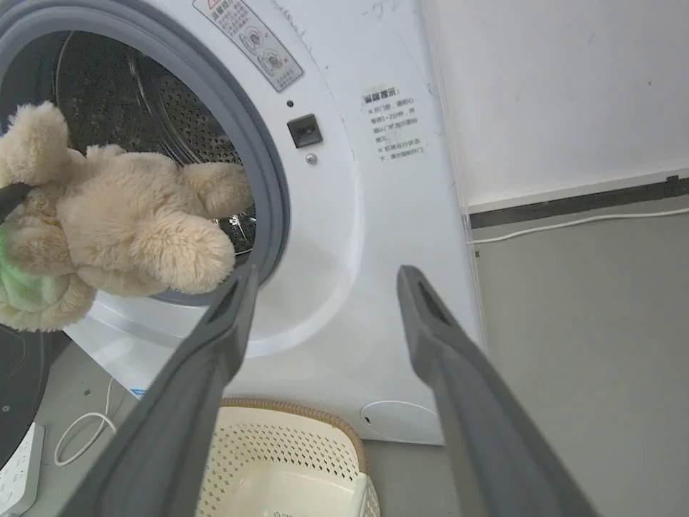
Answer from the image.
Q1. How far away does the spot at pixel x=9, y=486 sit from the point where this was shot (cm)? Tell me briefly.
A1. Maybe 64.4 cm.

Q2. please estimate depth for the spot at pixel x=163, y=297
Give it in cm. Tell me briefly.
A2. About 44.4 cm from the camera.

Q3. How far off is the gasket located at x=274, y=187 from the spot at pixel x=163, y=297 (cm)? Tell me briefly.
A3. Straight line: 25.4 cm.

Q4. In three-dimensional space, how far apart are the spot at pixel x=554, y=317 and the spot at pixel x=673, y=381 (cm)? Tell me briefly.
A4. Around 17.6 cm, point to point.

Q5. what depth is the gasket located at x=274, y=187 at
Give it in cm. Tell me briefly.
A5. About 29.9 cm from the camera.

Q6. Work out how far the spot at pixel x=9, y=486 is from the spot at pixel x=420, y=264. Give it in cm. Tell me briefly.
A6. I get 95.5 cm.

